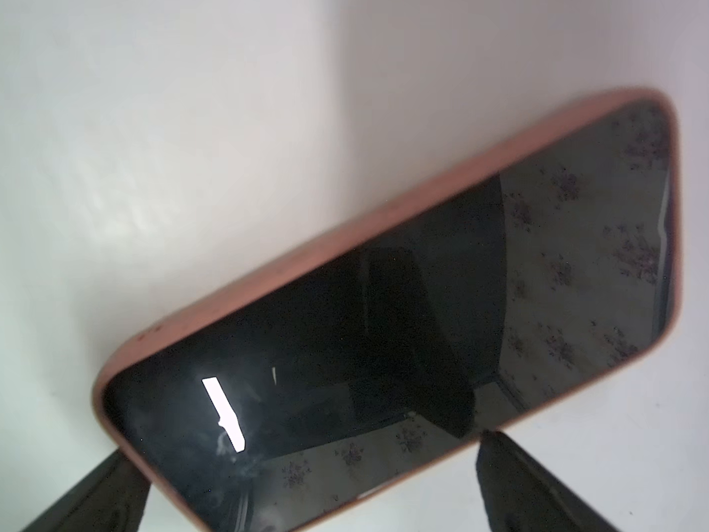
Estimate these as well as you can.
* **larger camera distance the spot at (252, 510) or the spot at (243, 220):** The spot at (252, 510)
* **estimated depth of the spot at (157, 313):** 7.6 cm
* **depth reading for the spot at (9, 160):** 5.7 cm
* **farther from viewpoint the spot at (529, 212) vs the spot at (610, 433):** The spot at (610, 433)
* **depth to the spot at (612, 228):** 10.1 cm
